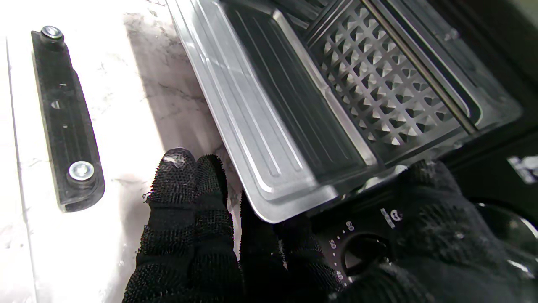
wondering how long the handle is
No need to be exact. 12cm
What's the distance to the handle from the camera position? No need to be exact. 13cm
